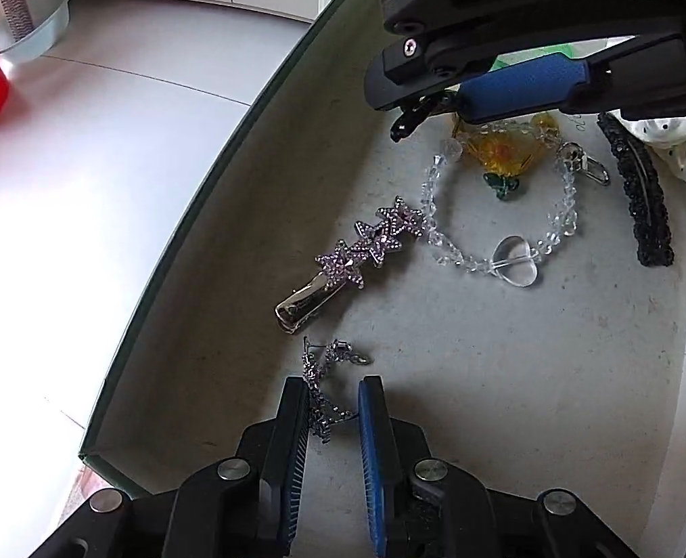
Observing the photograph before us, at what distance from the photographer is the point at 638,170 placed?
15.9cm

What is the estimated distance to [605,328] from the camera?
0.142m

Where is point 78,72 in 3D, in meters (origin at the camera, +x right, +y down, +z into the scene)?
(-0.736, -0.580, 0.889)

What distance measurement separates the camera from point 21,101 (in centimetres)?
85.9

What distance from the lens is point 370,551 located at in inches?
4.52

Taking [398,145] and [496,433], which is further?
[398,145]

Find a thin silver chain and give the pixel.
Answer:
[313,374]

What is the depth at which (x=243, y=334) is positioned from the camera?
0.133 m

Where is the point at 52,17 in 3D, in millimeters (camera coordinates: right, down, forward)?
(-868, -789, 842)

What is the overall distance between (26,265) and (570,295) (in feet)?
3.164

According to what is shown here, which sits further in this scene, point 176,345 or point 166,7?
point 166,7

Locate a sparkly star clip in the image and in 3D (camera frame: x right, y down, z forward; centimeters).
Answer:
(348,264), at (0.2, -0.5, 13.5)

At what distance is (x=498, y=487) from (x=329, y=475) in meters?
0.058

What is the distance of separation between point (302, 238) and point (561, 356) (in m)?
0.104

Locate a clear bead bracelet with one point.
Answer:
[494, 240]

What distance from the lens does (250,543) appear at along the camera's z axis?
0.062 m

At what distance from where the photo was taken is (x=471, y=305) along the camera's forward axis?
5.54 inches

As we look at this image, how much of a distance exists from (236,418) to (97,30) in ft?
4.398

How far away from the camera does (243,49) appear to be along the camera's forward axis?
90.2 cm

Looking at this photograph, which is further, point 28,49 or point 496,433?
point 28,49
